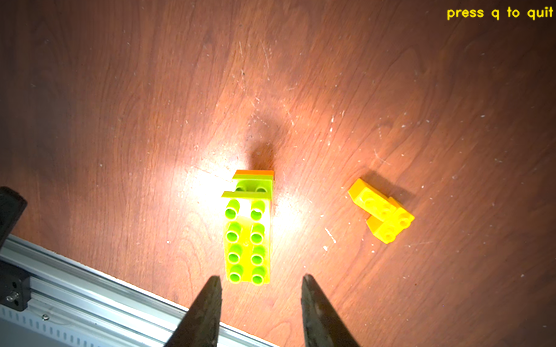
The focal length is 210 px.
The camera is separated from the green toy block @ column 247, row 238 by 13.9 centimetres.
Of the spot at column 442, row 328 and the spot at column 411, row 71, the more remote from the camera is the spot at column 442, row 328.
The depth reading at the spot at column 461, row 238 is 21.0 centimetres.
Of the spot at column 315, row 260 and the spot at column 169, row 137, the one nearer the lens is the spot at column 169, row 137.
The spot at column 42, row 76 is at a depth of 17.2 centimetres.
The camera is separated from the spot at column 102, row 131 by 18.7 centimetres.
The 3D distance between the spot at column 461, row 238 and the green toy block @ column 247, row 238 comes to 20.8 centimetres.
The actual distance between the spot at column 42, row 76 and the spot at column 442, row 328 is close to 48.0 centimetres.
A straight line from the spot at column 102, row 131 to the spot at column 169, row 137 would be 6.8 centimetres long.
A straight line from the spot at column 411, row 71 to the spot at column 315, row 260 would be 18.2 centimetres long.
